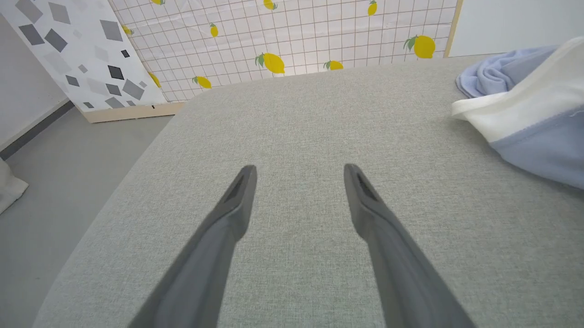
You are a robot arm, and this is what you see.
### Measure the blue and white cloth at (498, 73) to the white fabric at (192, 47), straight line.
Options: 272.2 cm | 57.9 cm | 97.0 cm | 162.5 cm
97.0 cm

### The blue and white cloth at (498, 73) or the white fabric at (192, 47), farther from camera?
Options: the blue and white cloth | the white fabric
the white fabric

